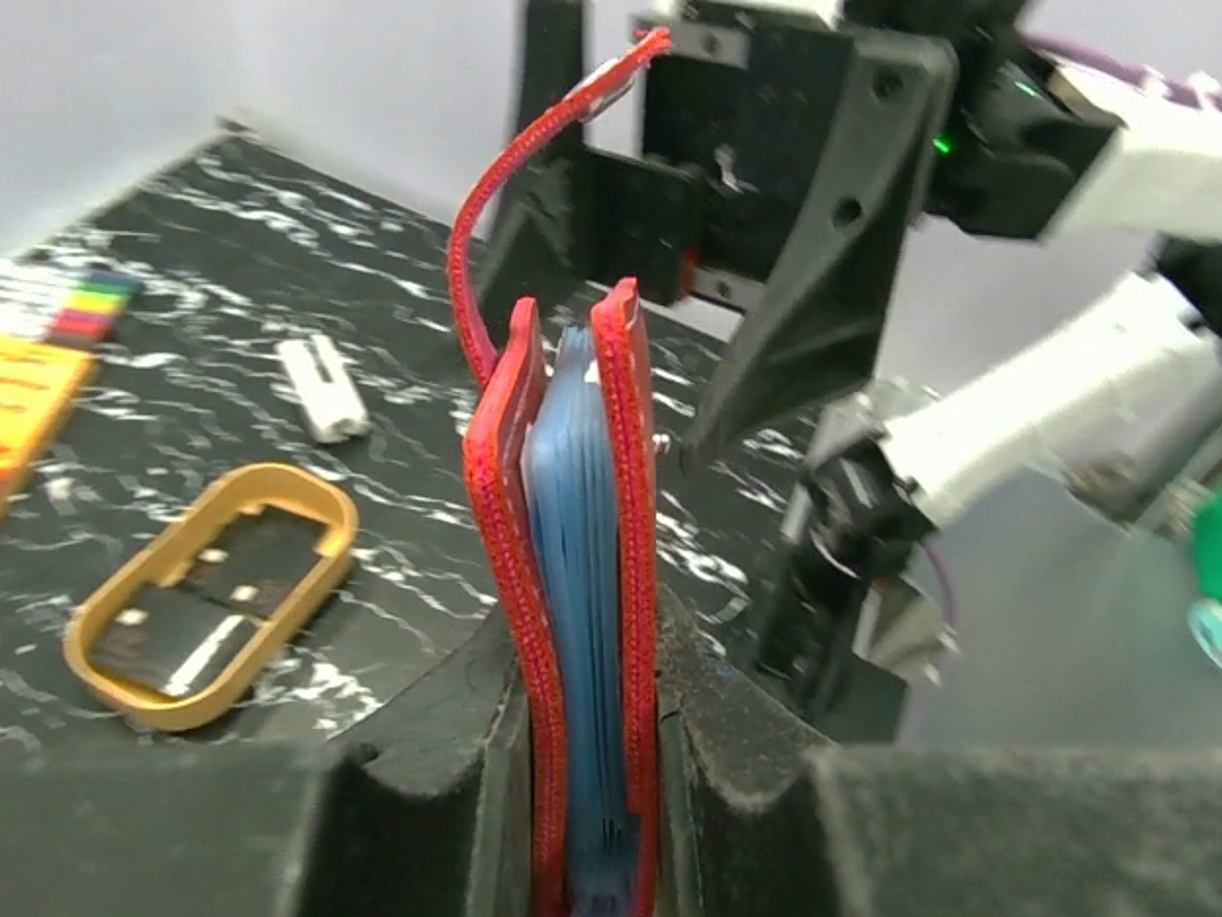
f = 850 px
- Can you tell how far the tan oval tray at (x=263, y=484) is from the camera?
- About 615 millimeters
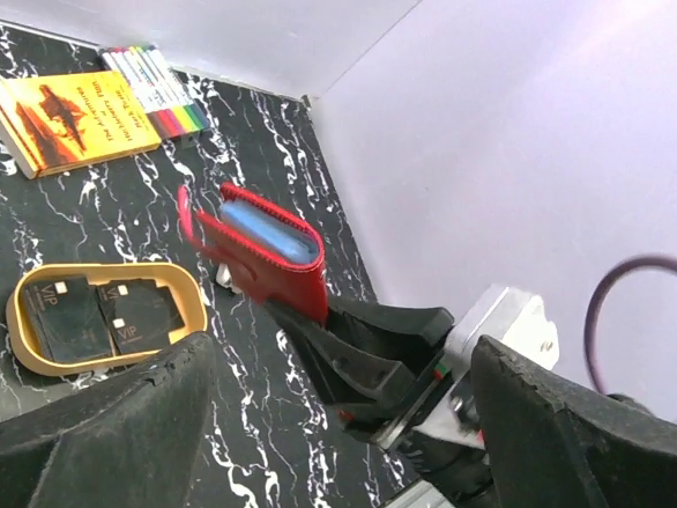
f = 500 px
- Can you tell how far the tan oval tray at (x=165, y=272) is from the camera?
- About 581 millimeters
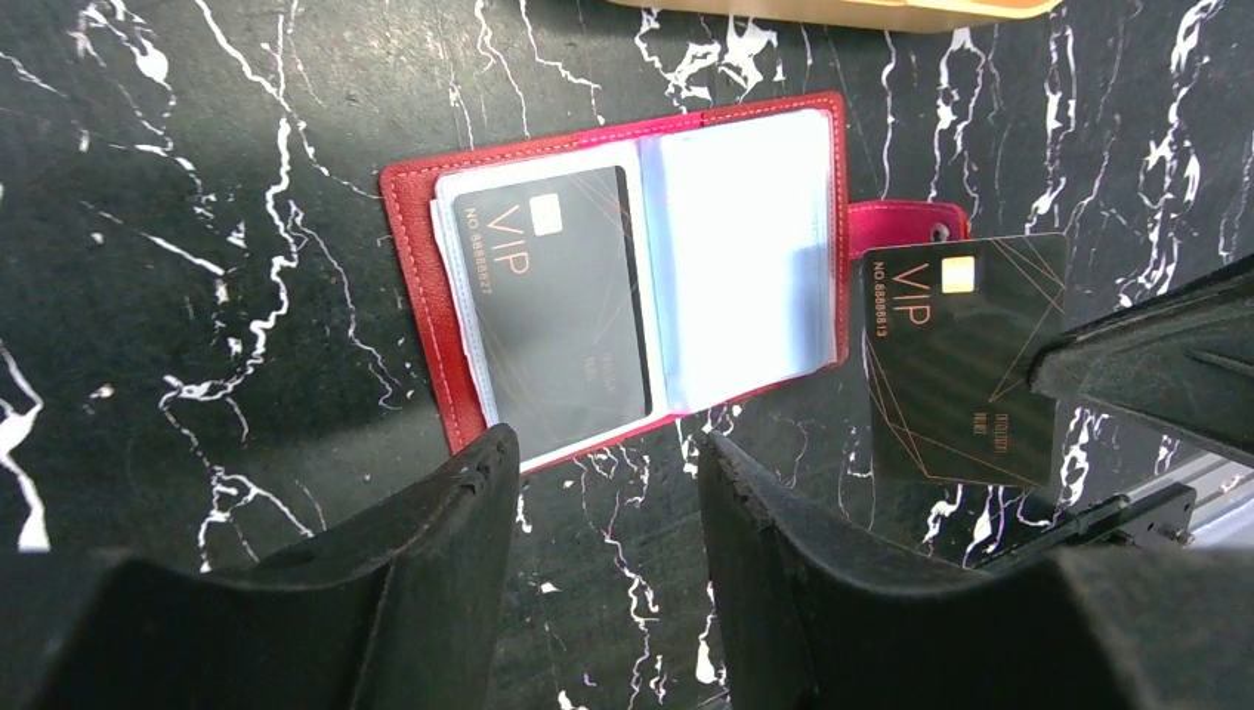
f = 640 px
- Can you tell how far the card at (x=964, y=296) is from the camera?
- About 188 millimeters
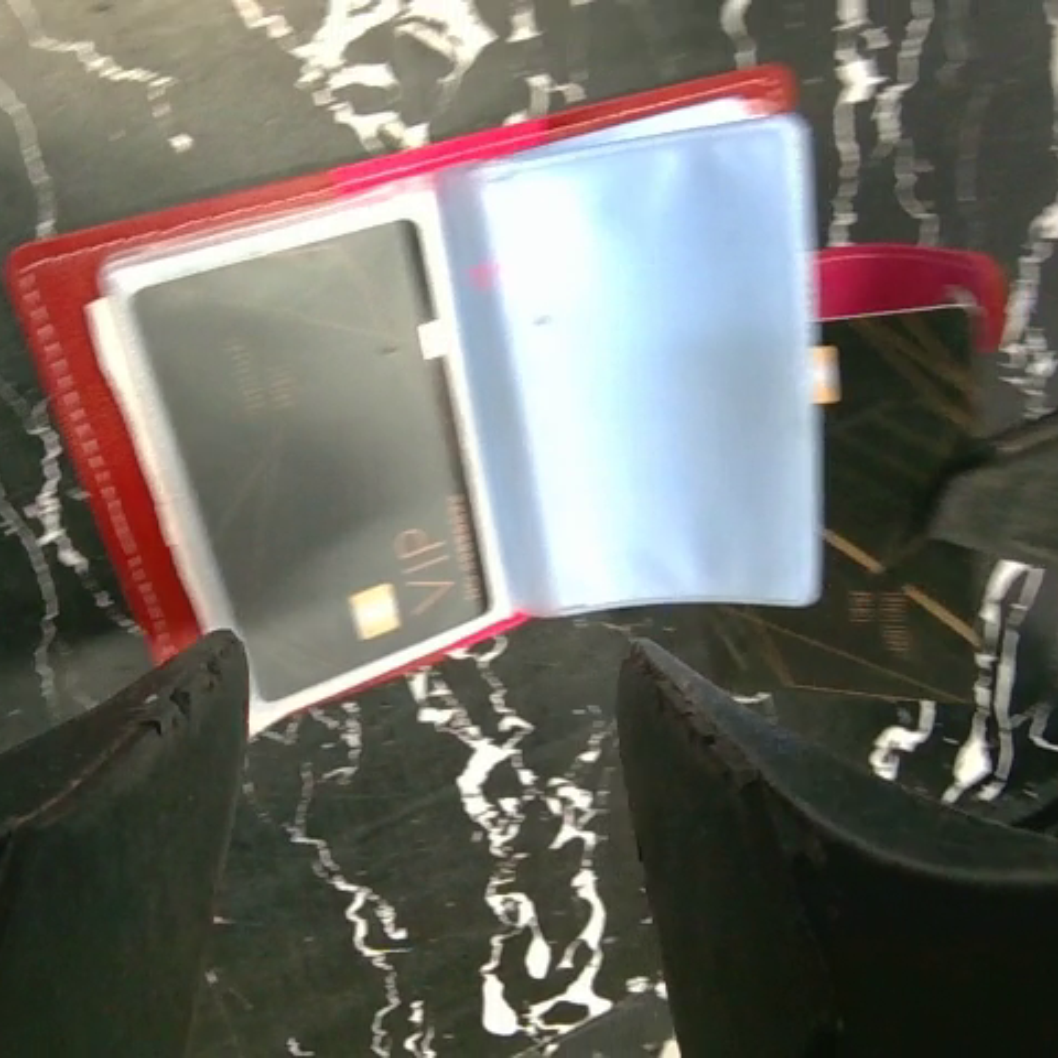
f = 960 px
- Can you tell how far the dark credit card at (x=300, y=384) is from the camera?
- About 175 millimeters
